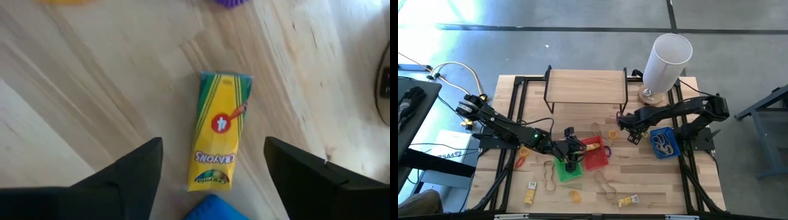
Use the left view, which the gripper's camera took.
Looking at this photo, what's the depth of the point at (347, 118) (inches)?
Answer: Approximately 7.5 inches.
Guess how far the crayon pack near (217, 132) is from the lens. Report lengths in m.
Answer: The depth is 0.143 meters.
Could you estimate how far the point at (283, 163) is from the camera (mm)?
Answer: It's 87 millimeters away.
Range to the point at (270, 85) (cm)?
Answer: About 16.1 centimeters from the camera.
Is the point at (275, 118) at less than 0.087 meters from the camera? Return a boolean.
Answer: false
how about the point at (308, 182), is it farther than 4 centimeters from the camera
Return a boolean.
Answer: true
